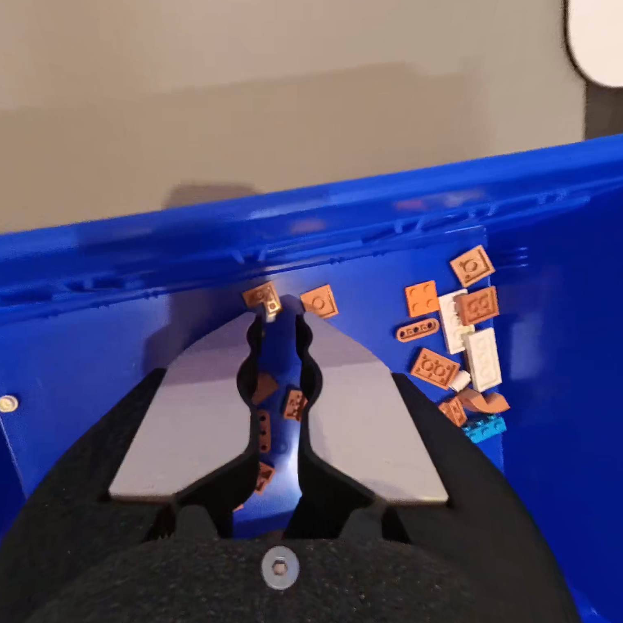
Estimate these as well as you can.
From the camera, how far is pixel (458, 217)? [meters] 0.11 m
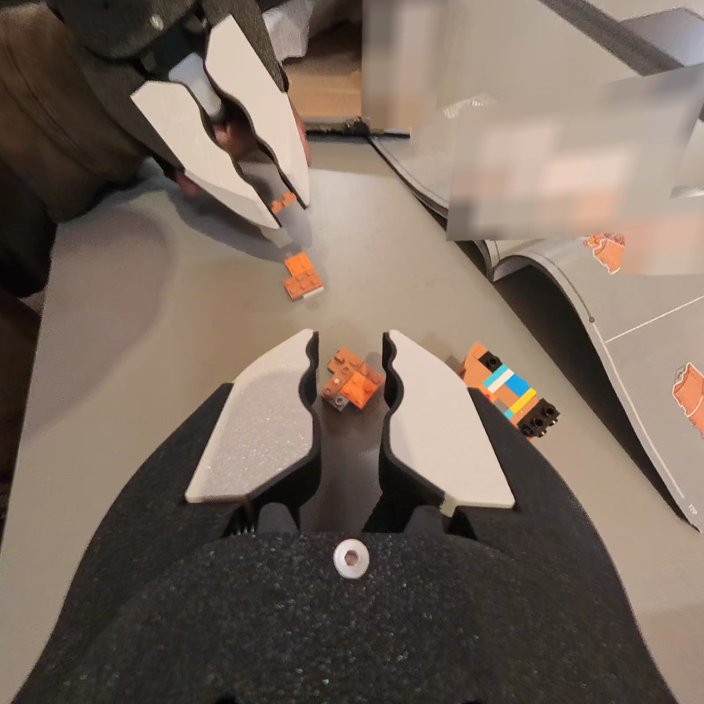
From the camera, how far is pixel (491, 43)? [meters] 0.33 m
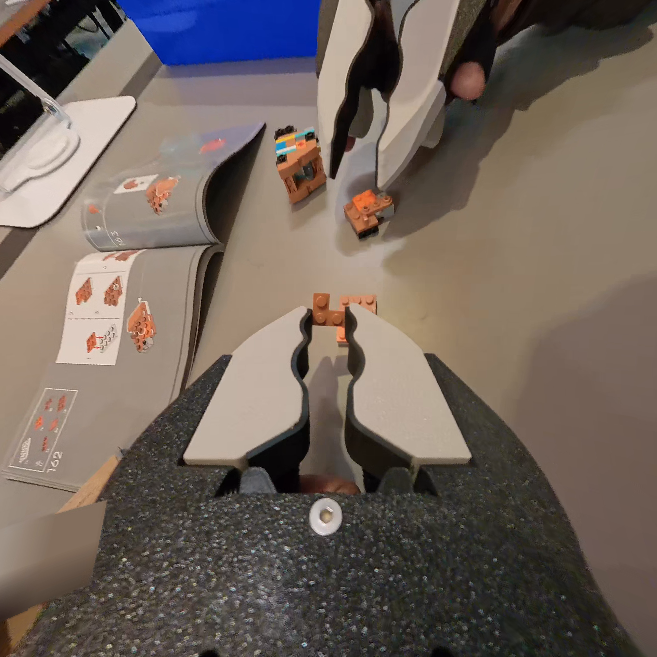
From the camera, how far is pixel (159, 90)? [meters] 0.38 m
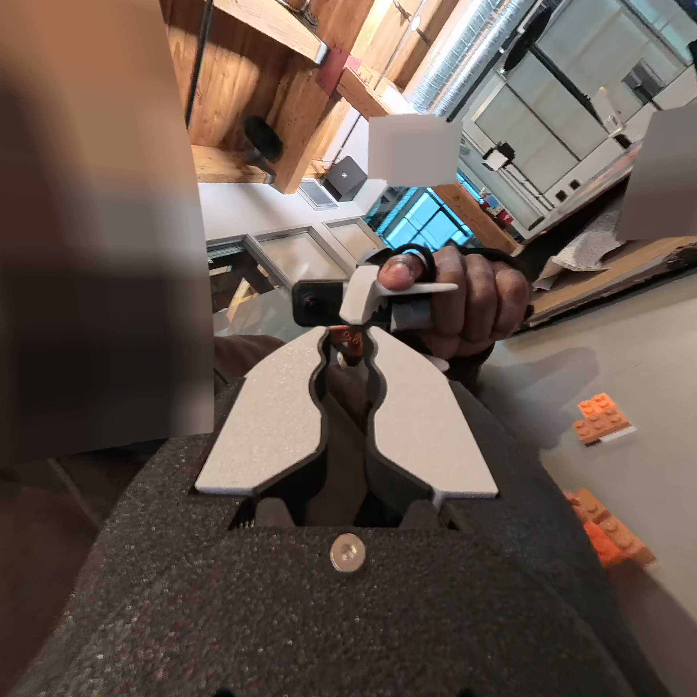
From the camera, how far is pixel (670, 618)? [meters] 0.09 m
